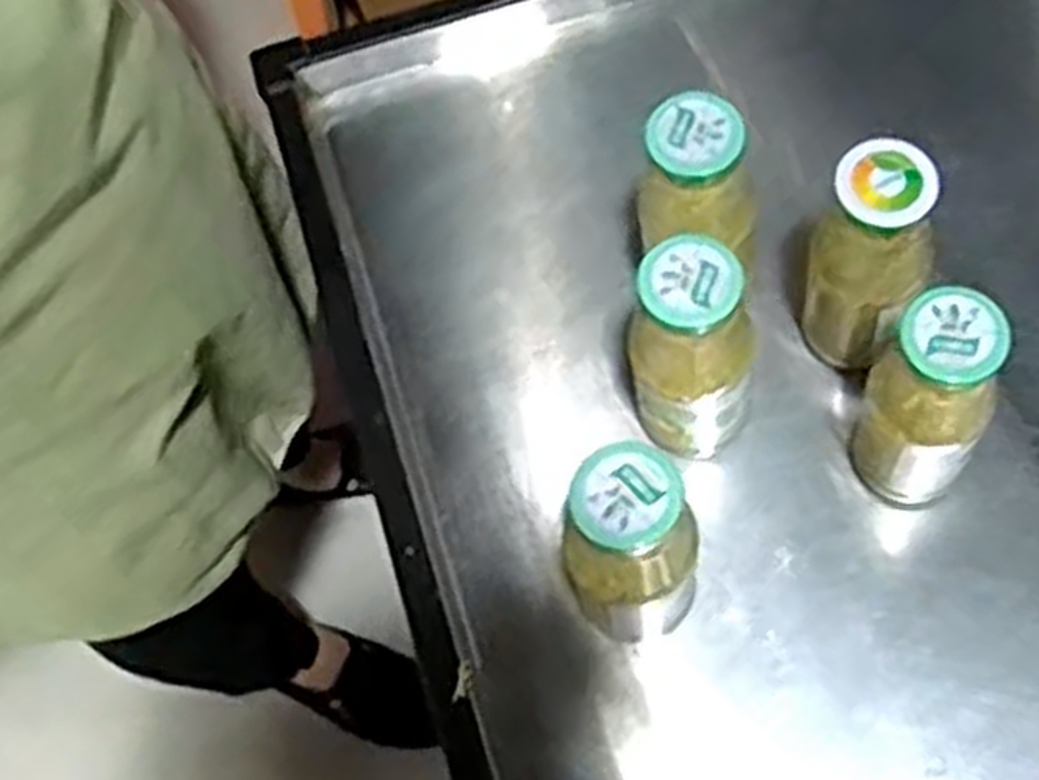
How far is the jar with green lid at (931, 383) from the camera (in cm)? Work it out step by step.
Endpoints: (986, 295), (873, 494)
True size ≈ 11.8 cm
Size in the image = √((986 − 873)² + (494 − 295)²) = 229 px
Focal length ≈ 1210 px
Distance = focal length × true size / size in the image = 1210 × 11.8 / 229 = 62.3 cm
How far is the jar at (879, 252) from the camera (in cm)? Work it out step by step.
Endpoints: (882, 136), (860, 369)
True size ≈ 12.9 cm
Size in the image = √((882 − 860)² + (369 − 136)²) = 234 px
Distance = focal length × true size / size in the image = 1210 × 12.9 / 234 = 66.7 cm
